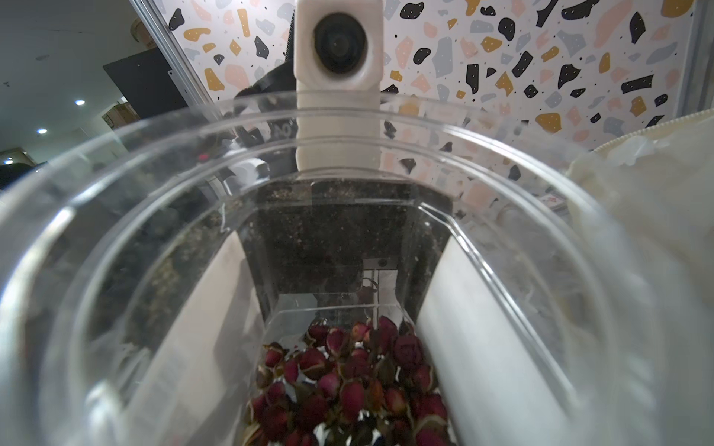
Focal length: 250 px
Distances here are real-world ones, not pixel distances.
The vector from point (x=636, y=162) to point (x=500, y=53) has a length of 47.2 cm.
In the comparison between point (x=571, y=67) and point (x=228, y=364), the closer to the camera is point (x=228, y=364).
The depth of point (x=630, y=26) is 48.9 cm.
